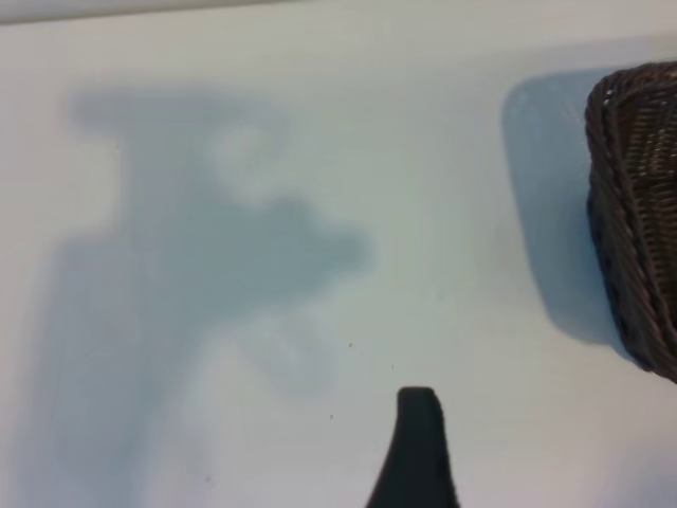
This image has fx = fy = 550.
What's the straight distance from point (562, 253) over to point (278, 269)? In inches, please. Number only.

7.9

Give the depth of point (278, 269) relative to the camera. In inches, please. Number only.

14.8

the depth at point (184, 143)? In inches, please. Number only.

15.8

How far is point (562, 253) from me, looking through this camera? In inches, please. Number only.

15.3

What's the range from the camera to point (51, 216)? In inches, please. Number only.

15.0

